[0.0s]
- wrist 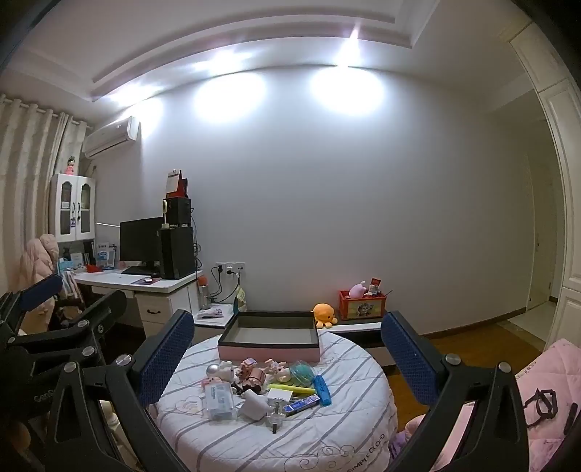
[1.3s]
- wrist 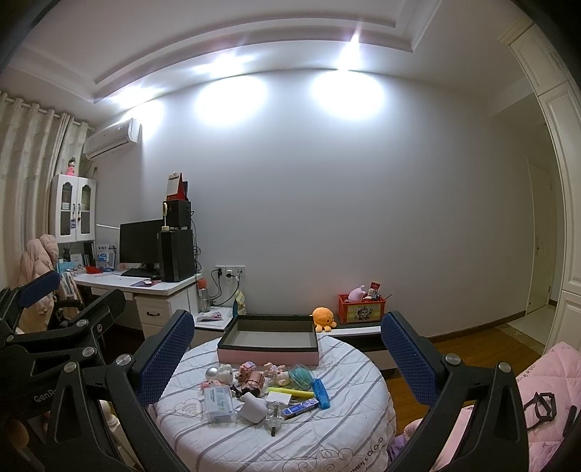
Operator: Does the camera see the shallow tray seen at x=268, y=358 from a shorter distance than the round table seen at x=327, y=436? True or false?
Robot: False.
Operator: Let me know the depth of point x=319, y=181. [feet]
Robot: 5.4 ft.
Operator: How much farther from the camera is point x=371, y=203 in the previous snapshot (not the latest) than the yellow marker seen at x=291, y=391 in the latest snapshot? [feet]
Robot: 4.0 ft.
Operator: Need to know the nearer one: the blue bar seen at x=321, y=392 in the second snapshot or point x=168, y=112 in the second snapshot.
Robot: The blue bar seen at x=321, y=392 in the second snapshot.
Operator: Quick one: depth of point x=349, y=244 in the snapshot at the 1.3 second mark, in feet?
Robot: 5.5 ft.
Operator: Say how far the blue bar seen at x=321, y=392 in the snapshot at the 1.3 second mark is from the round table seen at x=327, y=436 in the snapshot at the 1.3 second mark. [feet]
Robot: 0.4 ft.
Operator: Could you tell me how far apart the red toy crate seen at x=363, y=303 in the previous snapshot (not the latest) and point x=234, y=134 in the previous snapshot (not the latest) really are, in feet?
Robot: 5.5 ft.
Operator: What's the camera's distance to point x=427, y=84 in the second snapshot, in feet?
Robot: 4.9 ft.
